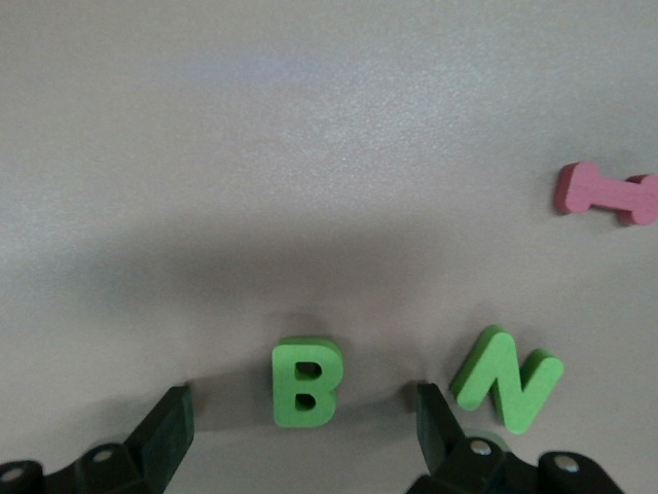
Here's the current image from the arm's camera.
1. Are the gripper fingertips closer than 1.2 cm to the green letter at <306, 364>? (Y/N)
N
